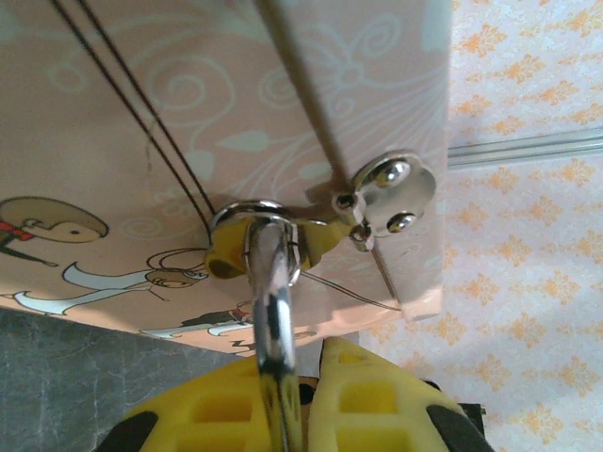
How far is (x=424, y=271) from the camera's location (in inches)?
3.74

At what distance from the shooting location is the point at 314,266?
7.7cm

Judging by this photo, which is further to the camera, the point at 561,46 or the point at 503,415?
the point at 503,415

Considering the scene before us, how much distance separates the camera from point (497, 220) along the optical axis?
71.1 cm

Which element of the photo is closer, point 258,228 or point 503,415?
point 258,228

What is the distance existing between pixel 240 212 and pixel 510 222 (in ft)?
2.50

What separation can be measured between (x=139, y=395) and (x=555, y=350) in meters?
0.69

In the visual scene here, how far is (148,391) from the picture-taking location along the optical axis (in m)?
0.17

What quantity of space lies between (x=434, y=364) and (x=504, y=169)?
407 mm

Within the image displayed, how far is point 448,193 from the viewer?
29.84 inches

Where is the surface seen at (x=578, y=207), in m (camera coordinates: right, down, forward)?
(0.516, -0.035, 0.671)

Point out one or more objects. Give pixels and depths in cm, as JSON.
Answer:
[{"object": "shiny two-rivet plate", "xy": [388, 193], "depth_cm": 6.5}]

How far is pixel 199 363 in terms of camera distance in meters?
0.21

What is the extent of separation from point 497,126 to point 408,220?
0.73m

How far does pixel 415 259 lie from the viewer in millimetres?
88

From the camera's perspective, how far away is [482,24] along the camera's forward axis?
48.1 cm

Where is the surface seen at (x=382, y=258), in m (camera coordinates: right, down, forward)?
(0.020, 0.007, 0.084)
